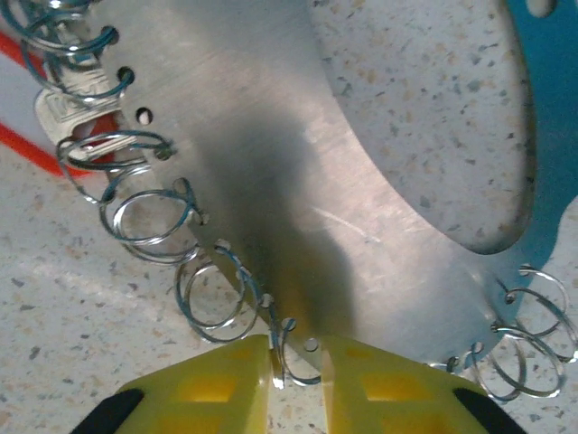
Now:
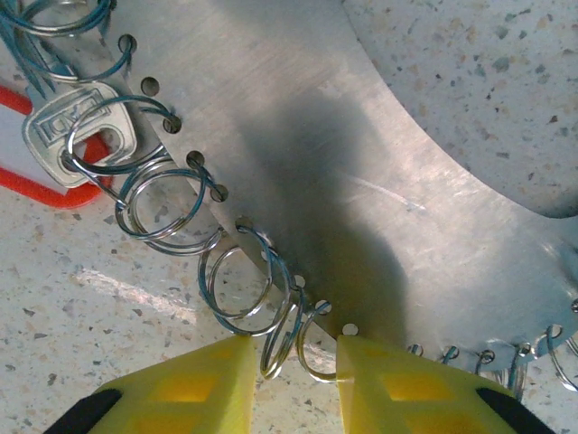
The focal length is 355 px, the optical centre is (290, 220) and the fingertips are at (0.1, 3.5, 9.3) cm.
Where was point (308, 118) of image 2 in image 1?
[285, 158]
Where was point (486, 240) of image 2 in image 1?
[428, 270]
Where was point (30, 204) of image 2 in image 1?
[32, 173]
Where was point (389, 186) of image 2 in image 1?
[352, 220]
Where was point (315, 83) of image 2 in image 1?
[295, 128]
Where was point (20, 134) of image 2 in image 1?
[30, 100]
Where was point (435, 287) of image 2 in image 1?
[385, 308]
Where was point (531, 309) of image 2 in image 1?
[460, 329]
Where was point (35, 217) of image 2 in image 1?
[36, 186]
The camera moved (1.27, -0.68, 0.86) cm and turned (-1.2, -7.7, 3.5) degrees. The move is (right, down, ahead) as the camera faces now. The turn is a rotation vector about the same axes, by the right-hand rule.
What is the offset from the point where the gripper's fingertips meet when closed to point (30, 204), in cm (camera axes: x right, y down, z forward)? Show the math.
Same point in image 1: (32, 173)
Lens distortion: small
Without the rotation = (32, 173) rotated by (1.2, 7.7, -3.5) degrees = (96, 183)
Disparity in x = 96 - 30 = 66 px
Pixels from centre = 96 - 290 = -194 px
Depth = (focal length · move right - pixels from centre · move ahead) / disparity = (355 · 1.27 - (-194) · 0.86) / 66 = (450.85 - (-166.84)) / 66 = 617.69 / 66 = 9.4 cm
Right of the camera = (x - centre x) · depth / focal length = (30 - 290) · 9.4 / 355 = -6.9 cm
Down from the camera = (y - centre y) · depth / focal length = (204 - 220) · 9.4 / 355 = -0.4 cm
From the fingertips = (right, down, depth) - fingertips = (-6.9, -0.4, 9.4) - (0.1, 3.5, 9.3) = (-7.0, -3.9, 0.1) cm
Is that point where the fingertips would close? no
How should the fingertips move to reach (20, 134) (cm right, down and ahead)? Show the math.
Same point in image 1: (30, 100)
Lens distortion: small
Without the rotation = (30, 100) rotated by (1.2, 7.7, -3.5) degrees = (89, 116)
Disparity in x = 89 - 20 = 69 px
Pixels from centre = 89 - 290 = -201 px
Depth = (focal length · move right - pixels from centre · move ahead) / disparity = (355 · 1.27 - (-201) · 0.86) / 69 = (450.85 - (-172.86)) / 69 = 623.71 / 69 = 9.0 cm
Right of the camera = (x - centre x) · depth / focal length = (20 - 290) · 9.0 / 355 = -6.8 cm
Down from the camera = (y - centre y) · depth / focal length = (134 - 220) · 9.0 / 355 = -2.2 cm
From the fingertips = (right, down, depth) - fingertips = (-6.8, -2.2, 9.0) - (0.1, 3.5, 9.3) = (-6.9, -5.7, -0.3) cm
Is that point where the fingertips would close? no
